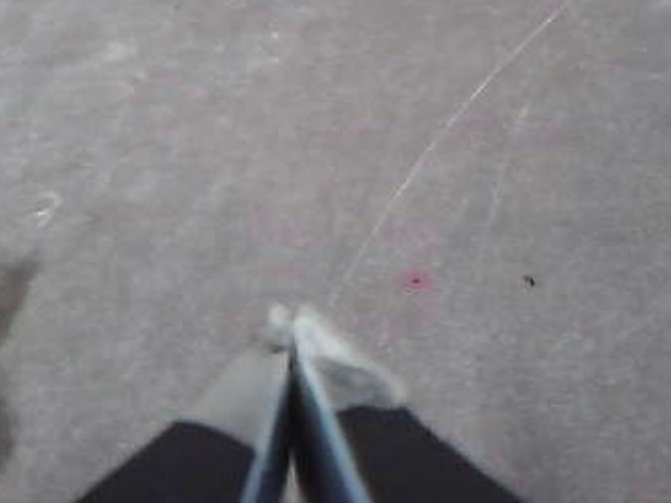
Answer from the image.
In this picture, how far from the camera is pixel (x=283, y=1) in inches? A rough figure will do. Format: JSON

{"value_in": 19}

which of pixel (x=483, y=93) and pixel (x=585, y=395) does the camera see from farther away
Format: JSON

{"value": "pixel (x=483, y=93)"}

How far off is pixel (x=485, y=427) from whoever took this picture in inches? A rough figure will do. Format: JSON

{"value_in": 10}

Depth reading at pixel (x=381, y=321) in inches? A rough figure will do. Format: JSON

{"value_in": 12}

I'm checking: pixel (x=297, y=1) further than 10 in from the camera? Format: JSON

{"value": true}

